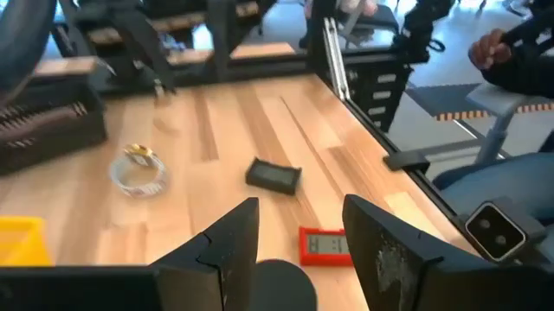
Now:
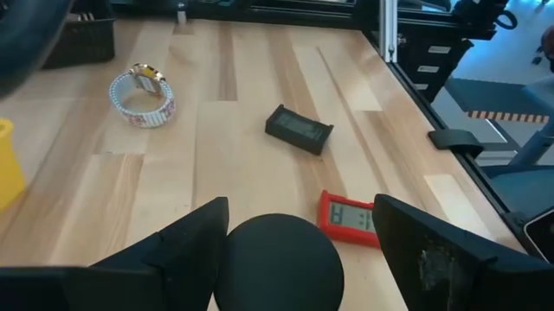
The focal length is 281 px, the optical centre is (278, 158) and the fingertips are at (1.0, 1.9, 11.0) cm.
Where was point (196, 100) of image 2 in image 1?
[183, 165]
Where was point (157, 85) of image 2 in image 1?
[150, 160]
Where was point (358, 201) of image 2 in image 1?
[330, 230]
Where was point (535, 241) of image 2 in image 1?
[478, 239]
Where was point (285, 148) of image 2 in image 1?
[264, 194]
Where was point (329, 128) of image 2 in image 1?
[299, 170]
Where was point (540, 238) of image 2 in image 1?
[481, 234]
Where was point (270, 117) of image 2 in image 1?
[248, 169]
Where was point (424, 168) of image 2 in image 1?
[383, 190]
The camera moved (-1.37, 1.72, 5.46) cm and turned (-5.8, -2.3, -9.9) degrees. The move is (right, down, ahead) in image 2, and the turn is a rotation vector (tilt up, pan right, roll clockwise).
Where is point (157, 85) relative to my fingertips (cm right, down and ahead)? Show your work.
Match in image 1: (150, 160)
Lens distortion: small
Without the rotation = (150, 160) rotated by (5.8, 2.3, 9.9) degrees = (166, 111)
Disparity in y = 111 - 85 = 26 px
Pixels from centre = 111 - 158 = -47 px
Depth = (focal length * move down - pixels from centre * move ahead) / disparity = (281 * 1.72 - (-47) * 5.46) / 26 = (483.32 - (-256.62)) / 26 = 739.94 / 26 = 28.5 cm
Right of the camera = (x - centre x) * depth / focal length = (157 - 278) * 28.5 / 281 = -12.3 cm
Down from the camera = (y - centre y) * depth / focal length = (85 - 158) * 28.5 / 281 = -7.4 cm
From the fingertips = (right, down, depth) - fingertips = (-12.3, -7.4, 28.5) - (1.0, 1.9, 11.0) = (-13.3, -9.3, 17.5) cm
Between the fingers? no
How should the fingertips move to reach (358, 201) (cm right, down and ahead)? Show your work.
Match in image 1: (330, 230)
Lens distortion: small
Without the rotation = (330, 230) rotated by (5.8, 2.3, 9.9) degrees = (330, 210)
Disparity in x = 330 - 358 = -28 px
Pixels from centre = 330 - 278 = 52 px
Depth = (focal length * move right - pixels from centre * move ahead) / disparity = (281 * (-1.37) - 52 * 5.46) / (-28) = (-384.97 - 283.92) / (-28) = -668.89 / (-28) = 23.9 cm
Right of the camera = (x - centre x) * depth / focal length = (358 - 278) * 23.9 / 281 = 6.8 cm
Down from the camera = (y - centre y) * depth / focal length = (201 - 158) * 23.9 / 281 = 3.7 cm
From the fingertips = (right, down, depth) - fingertips = (6.8, 3.7, 23.9) - (1.0, 1.9, 11.0) = (5.8, 1.8, 12.9) cm
Between the fingers? no
